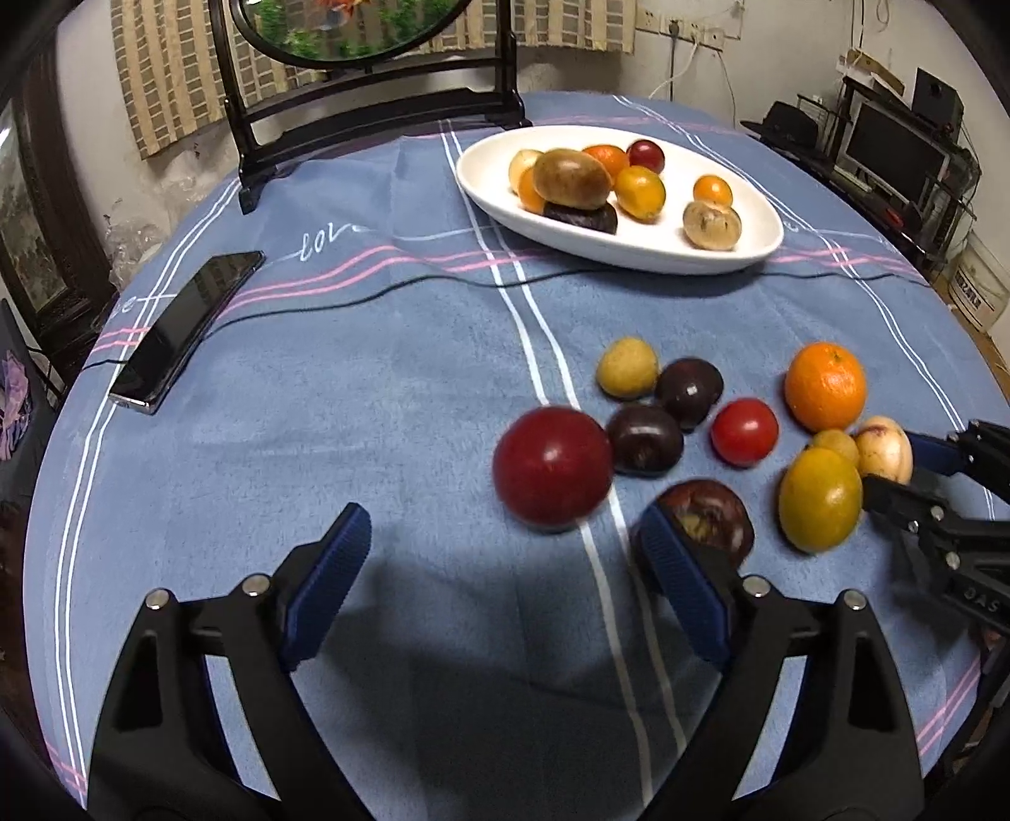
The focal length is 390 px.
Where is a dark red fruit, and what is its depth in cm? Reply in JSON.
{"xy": [552, 468], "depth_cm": 11.2}
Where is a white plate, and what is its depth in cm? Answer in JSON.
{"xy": [657, 246], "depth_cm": 17.5}
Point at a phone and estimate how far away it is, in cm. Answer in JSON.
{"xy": [187, 326], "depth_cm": 20.2}
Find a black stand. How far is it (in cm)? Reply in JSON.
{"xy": [499, 107], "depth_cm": 39.4}
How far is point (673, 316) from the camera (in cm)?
19.6
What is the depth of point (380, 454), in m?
0.152
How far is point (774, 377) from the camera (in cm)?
16.9
